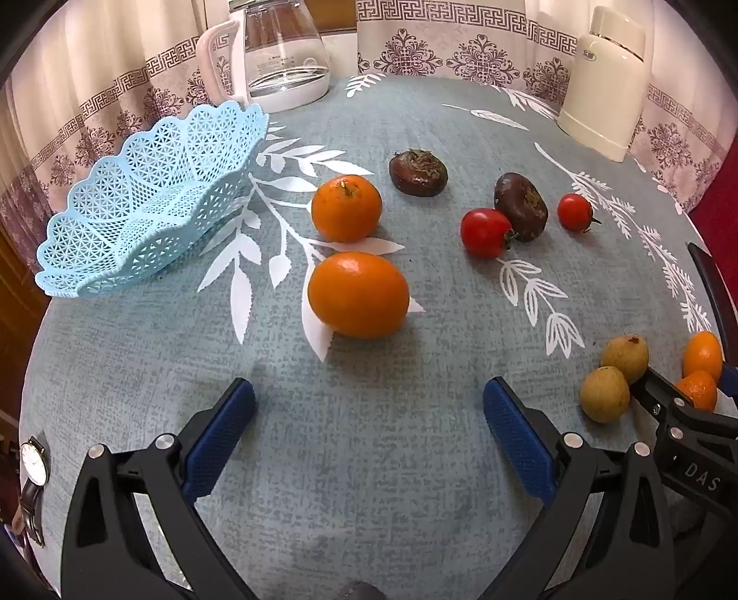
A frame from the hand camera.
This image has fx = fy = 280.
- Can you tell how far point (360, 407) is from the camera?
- 4.3 inches
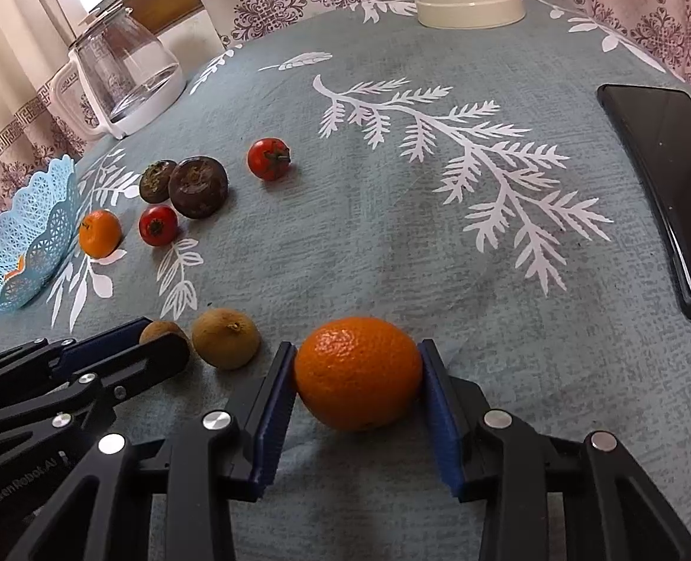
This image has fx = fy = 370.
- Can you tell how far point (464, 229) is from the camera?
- 6.0 inches
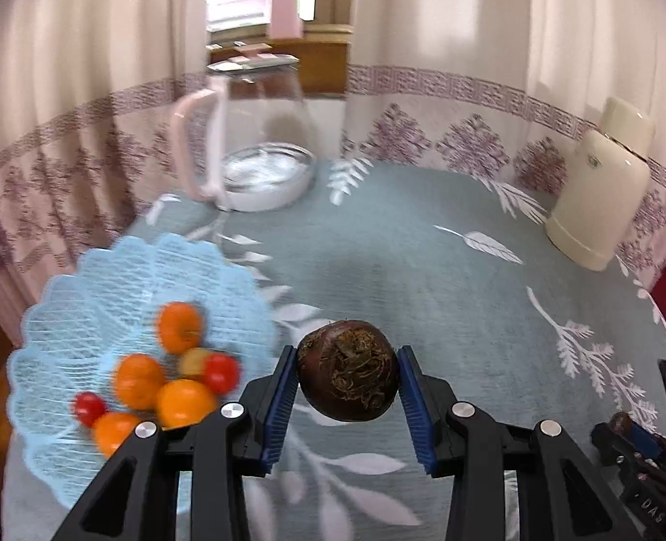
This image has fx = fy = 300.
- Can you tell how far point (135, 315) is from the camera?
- 8.6 inches
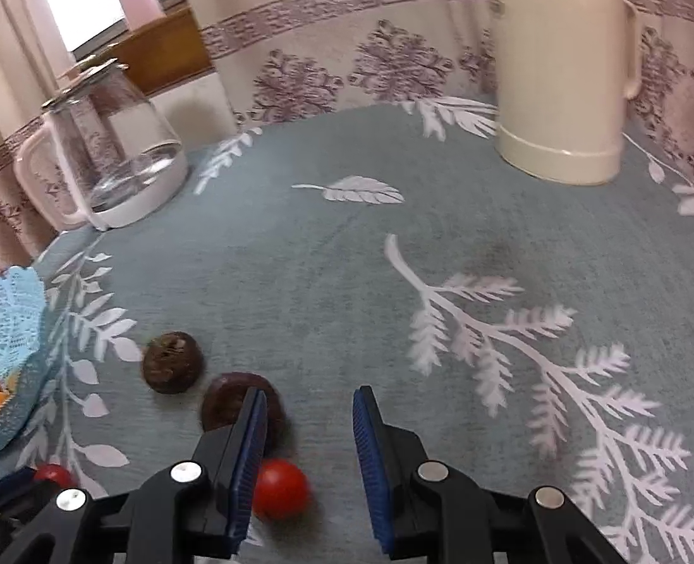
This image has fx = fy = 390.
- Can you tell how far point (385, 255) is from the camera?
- 10.1 inches
